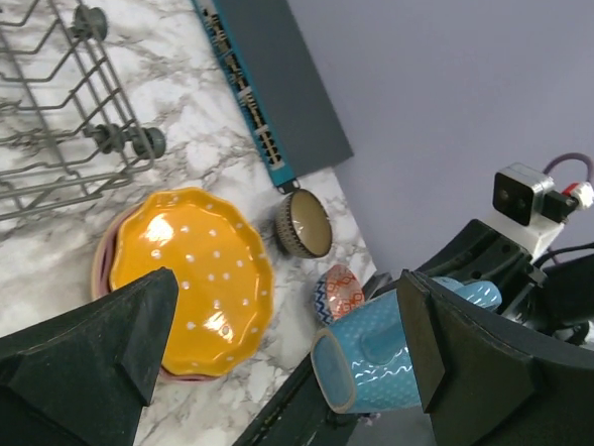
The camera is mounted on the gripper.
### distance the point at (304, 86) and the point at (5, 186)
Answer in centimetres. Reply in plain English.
Approximately 58.9 cm.

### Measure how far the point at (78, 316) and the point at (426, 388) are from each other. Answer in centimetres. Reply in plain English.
Straight line: 10.1 cm.

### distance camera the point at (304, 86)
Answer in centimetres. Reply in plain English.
80.8 cm, roughly.

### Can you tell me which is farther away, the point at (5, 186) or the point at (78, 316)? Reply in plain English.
That's the point at (5, 186).

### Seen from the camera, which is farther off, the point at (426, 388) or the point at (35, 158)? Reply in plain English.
Farther: the point at (35, 158)

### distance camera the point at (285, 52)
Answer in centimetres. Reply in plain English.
Estimated at 78.6 cm.

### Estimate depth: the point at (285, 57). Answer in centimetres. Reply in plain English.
Maybe 78.1 cm.

